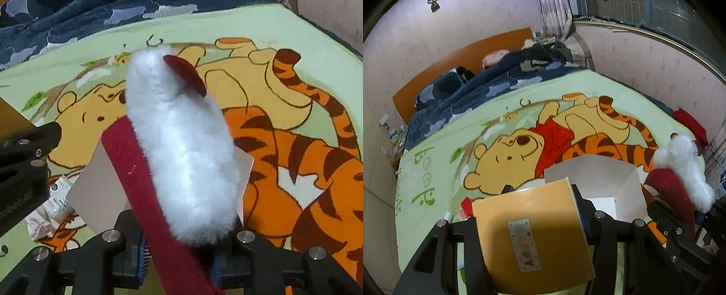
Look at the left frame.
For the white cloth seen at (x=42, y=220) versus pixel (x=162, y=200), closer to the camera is pixel (x=162, y=200).
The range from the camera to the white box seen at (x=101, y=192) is 24.8 centimetres.
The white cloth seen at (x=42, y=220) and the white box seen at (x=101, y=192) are 22.7 centimetres apart.
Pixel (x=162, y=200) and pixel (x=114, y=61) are 72.1 centimetres apart.
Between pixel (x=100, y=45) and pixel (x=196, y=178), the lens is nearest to pixel (x=196, y=178).
